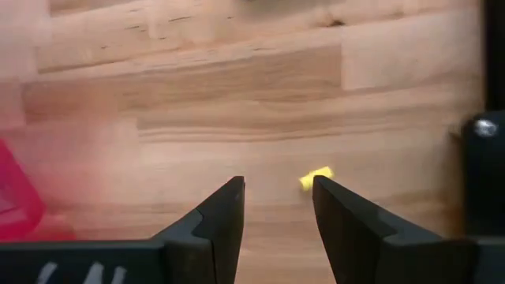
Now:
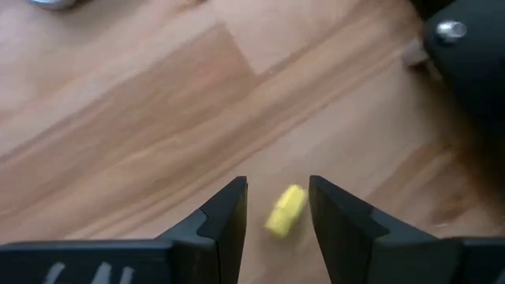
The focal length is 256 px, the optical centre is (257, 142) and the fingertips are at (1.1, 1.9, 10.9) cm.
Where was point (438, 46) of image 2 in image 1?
[471, 134]
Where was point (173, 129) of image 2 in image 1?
[276, 98]
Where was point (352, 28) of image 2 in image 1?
[424, 89]
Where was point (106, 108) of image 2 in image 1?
[247, 66]
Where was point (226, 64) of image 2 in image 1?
[328, 73]
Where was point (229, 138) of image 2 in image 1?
[303, 119]
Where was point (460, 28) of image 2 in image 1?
[494, 129]
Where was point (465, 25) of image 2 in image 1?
[497, 131]
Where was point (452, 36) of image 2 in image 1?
[484, 132]
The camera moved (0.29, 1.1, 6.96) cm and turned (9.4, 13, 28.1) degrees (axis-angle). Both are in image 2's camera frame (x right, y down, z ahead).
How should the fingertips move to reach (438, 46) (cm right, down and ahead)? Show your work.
Same point in image 1: (471, 134)
Lens distortion: small
With the camera's turn undone = (471, 134) rotated by (-9.4, -13, -28.1) degrees = (371, 100)
Shift in x = 371 − 438 = -67 px
Pixels from centre = 371 − 257 = 114 px
Depth = (focal length × move right − pixels from centre × move ahead) / shift = (256 × 0.29 − 114 × 6.96) / (-67) = (74.24 − 793.44) / (-67) = -719.2 / (-67) = 10.7 cm
Right of the camera = (x − centre x) × depth / focal length = (438 − 257) × 10.7 / 256 = 7.6 cm
Down from the camera = (y − centre y) × depth / focal length = (46 − 142) × 10.7 / 256 = -4.0 cm
From the fingertips = (right, down, depth) − fingertips = (7.6, -4.0, 10.7) − (1.1, 1.9, 10.9) = (6.5, -5.9, -0.2) cm
Would closing now pinch that exact spot? no
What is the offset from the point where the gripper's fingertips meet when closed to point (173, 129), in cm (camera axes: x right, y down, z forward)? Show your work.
Same point in image 1: (276, 98)
Lens distortion: small
With the camera's turn undone = (276, 98) rotated by (-9.4, -13, -28.1) degrees = (207, 149)
Shift in x = 207 − 173 = 34 px
Pixels from centre = 207 − 257 = -50 px
Depth = (focal length × move right − pixels from centre × move ahead) / shift = (256 × 0.29 − (-50) × 6.96) / 34 = (74.24 − (-348)) / 34 = 422.24 / 34 = 12.4 cm
Right of the camera = (x − centre x) × depth / focal length = (173 − 257) × 12.4 / 256 = -4.1 cm
Down from the camera = (y − centre y) × depth / focal length = (129 − 142) × 12.4 / 256 = -0.6 cm
From the fingertips = (right, down, depth) − fingertips = (-4.1, -0.6, 12.4) − (1.1, 1.9, 10.9) = (-5.2, -2.5, 1.5) cm
Would closing now pinch that exact spot? no
